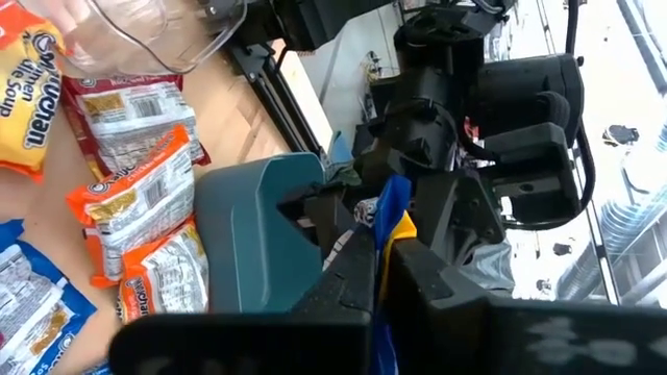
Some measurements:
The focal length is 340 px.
1. I'd like to know how much farther the spot at pixel x=647, y=100 is than the spot at pixel x=346, y=206 from where the camera is.
Roughly 303.1 centimetres.
2. Depth reading at the spot at pixel x=260, y=126?
58.7 centimetres, roughly.
3. In this image, is the spot at pixel x=632, y=217 over 200 centimetres away from the camera?
yes
